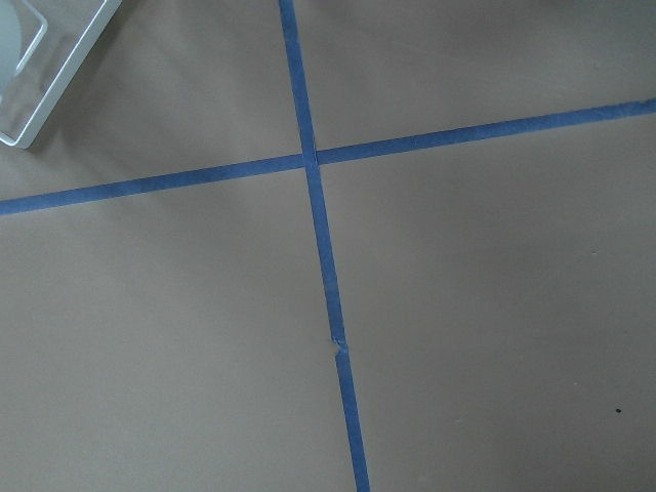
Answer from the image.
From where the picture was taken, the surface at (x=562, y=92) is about 330 millimeters away.
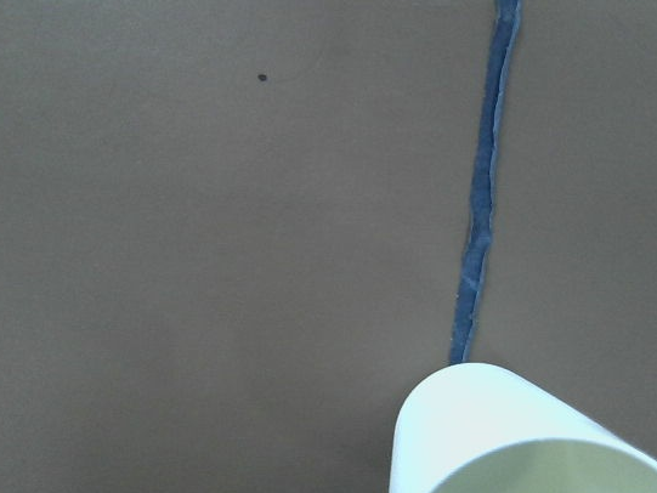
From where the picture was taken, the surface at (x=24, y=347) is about 219 millimeters away.
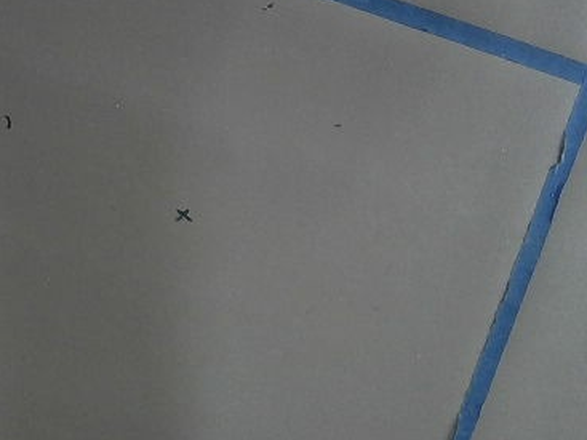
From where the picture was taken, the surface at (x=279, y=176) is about 351 millimeters away.
